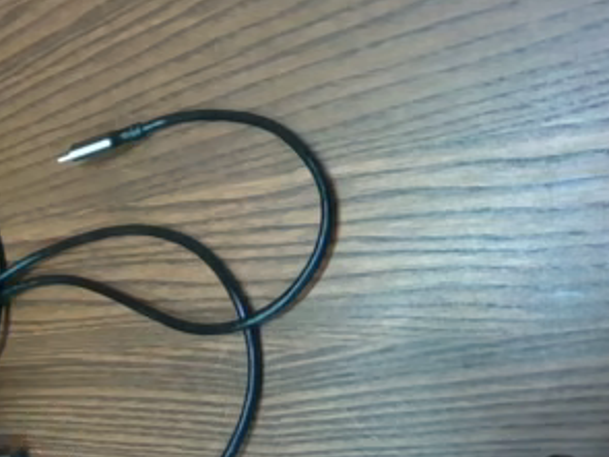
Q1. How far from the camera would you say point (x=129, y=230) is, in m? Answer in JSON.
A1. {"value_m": 0.310}

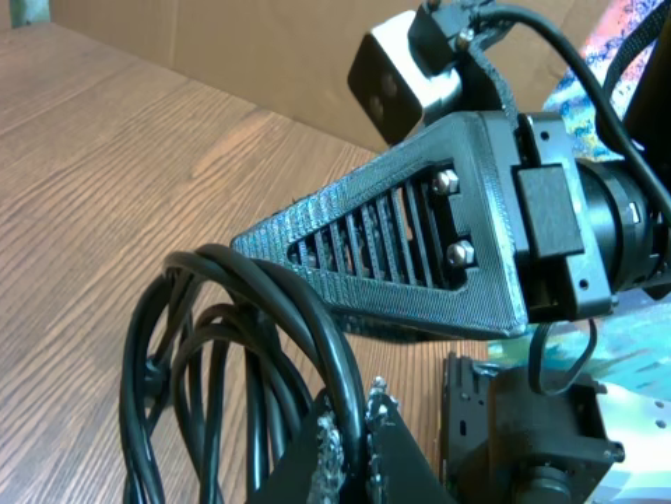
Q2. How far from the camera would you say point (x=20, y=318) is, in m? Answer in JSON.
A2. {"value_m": 0.401}

